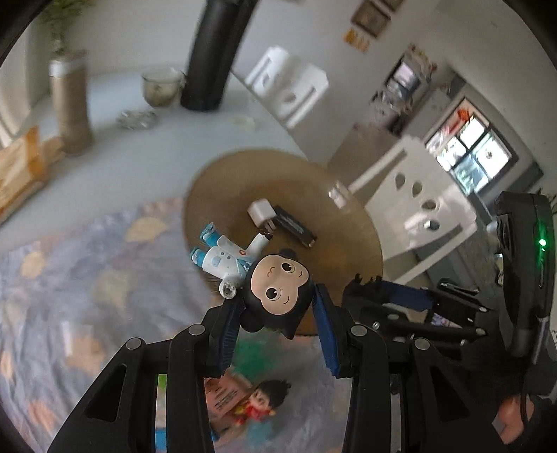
the spot at (269, 334) distance from lens: 23 centimetres
measured depth of the spot at (384, 64): 103 centimetres
the spot at (111, 132) camera distance: 31 centimetres
point-to-point distance the spot at (191, 157)–the spot at (328, 123): 131 centimetres
the spot at (191, 157) distance to camera: 35 centimetres
nearest to cam (the spot at (152, 293)|the spot at (324, 280)): the spot at (152, 293)
the spot at (328, 123) distance from lens: 139 centimetres
